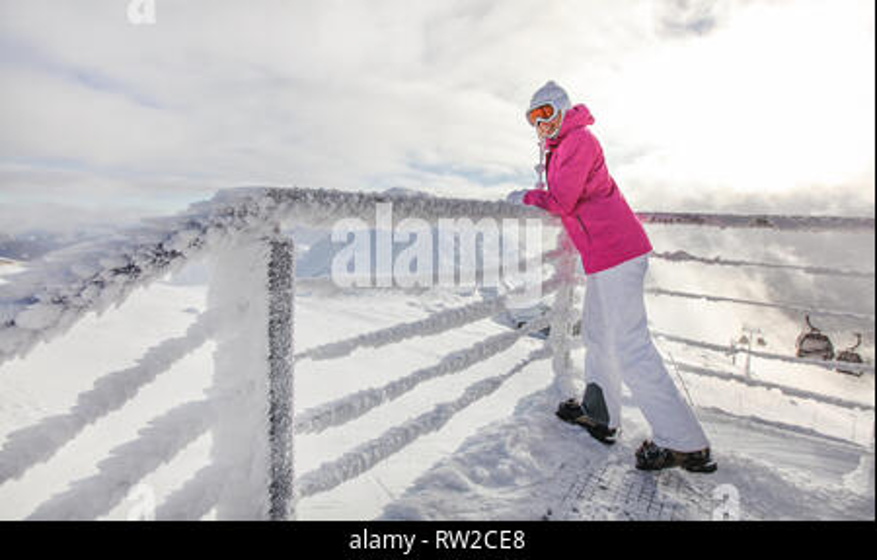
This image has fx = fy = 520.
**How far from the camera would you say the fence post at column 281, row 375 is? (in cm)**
Estimated at 140 cm.

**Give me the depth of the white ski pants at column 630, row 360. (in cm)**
Roughly 221 cm.

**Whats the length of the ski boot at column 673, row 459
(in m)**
Maybe 0.35 m.

